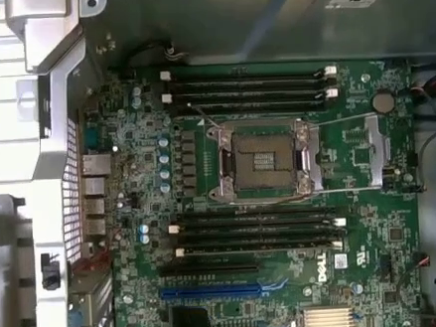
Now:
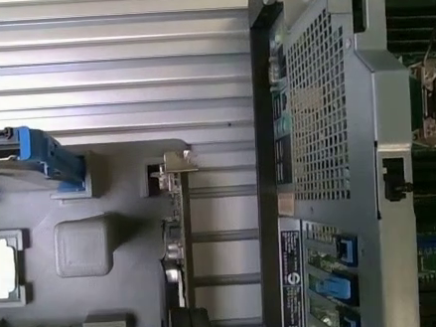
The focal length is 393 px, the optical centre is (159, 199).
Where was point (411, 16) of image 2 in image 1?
[212, 82]
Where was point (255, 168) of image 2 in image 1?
hidden
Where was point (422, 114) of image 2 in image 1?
[219, 174]
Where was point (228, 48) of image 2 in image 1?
hidden
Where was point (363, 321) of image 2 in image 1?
out of view
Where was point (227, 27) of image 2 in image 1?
hidden
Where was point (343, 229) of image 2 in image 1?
hidden
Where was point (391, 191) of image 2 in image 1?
[48, 282]
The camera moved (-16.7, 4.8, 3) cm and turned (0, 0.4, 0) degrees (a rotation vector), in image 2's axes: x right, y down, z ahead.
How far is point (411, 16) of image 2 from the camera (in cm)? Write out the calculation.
Match in image 1: (212, 82)
Lens distortion: too large to triangulate
Estimated depth ≈ 32.6 cm
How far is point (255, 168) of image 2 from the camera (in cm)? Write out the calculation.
Match in image 1: hidden, so can't triangulate
Estimated depth ≈ 34.7 cm
